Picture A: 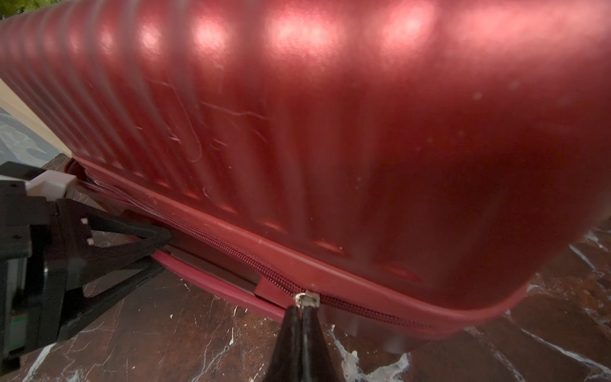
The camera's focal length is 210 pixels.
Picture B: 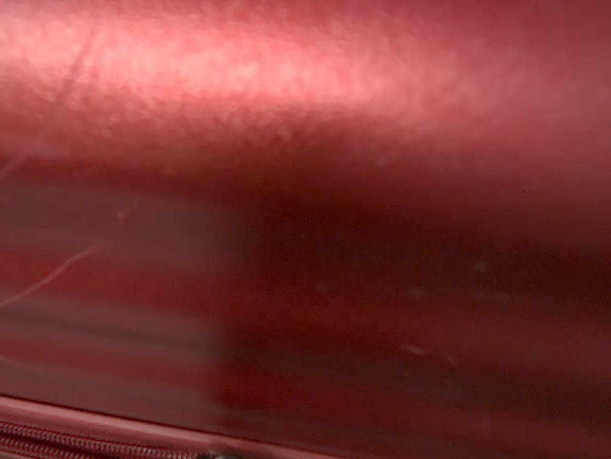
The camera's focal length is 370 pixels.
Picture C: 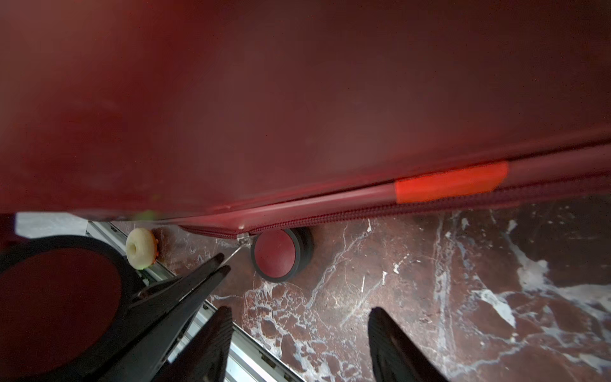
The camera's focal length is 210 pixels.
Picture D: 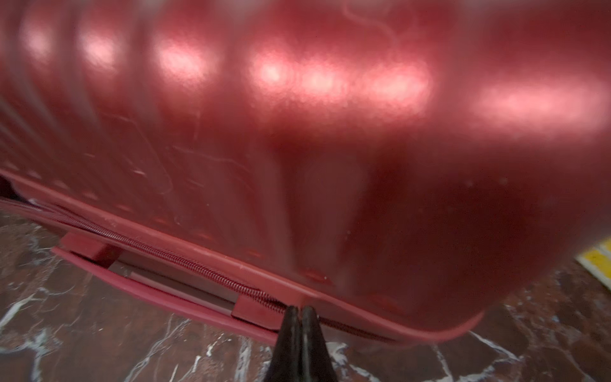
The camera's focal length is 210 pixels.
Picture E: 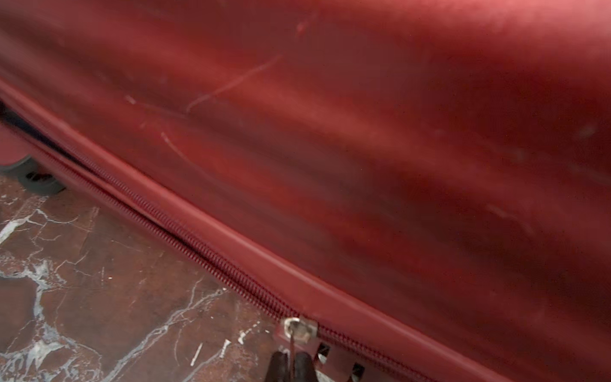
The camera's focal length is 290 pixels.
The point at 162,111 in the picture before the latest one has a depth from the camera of 60mm.
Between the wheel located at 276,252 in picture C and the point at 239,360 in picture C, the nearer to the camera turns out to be the wheel located at 276,252 in picture C.
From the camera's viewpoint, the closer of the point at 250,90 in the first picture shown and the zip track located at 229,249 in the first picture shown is the point at 250,90 in the first picture shown.
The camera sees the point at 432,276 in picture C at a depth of 188mm.
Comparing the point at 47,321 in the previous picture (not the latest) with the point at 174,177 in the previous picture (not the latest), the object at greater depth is the point at 47,321 in the previous picture (not the latest).
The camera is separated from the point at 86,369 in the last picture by 205mm.
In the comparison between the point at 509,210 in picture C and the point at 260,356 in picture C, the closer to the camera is the point at 509,210 in picture C.
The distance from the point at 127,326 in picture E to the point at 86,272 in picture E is 63mm.
